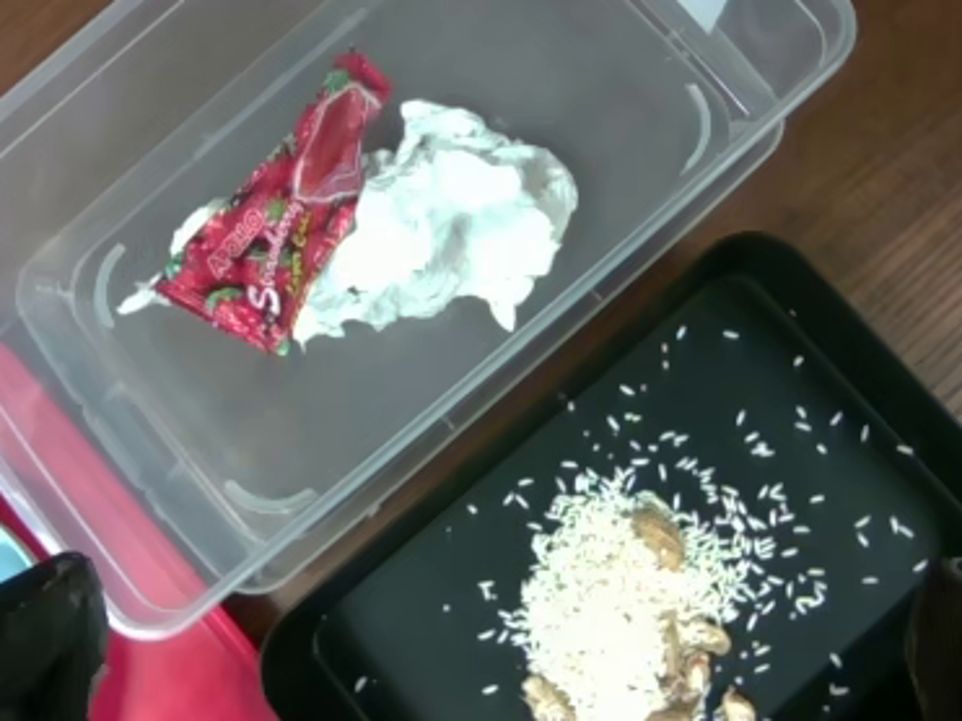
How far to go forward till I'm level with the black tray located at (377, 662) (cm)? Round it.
18 centimeters
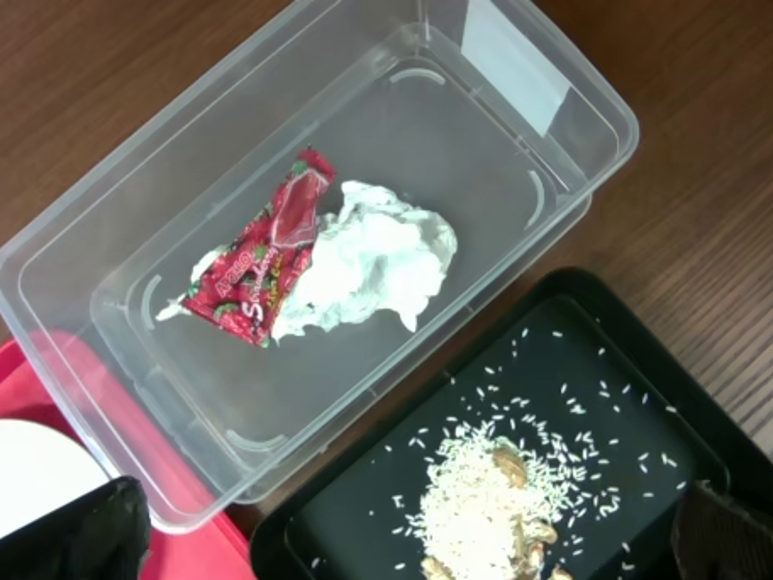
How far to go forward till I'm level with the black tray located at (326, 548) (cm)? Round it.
18 centimeters
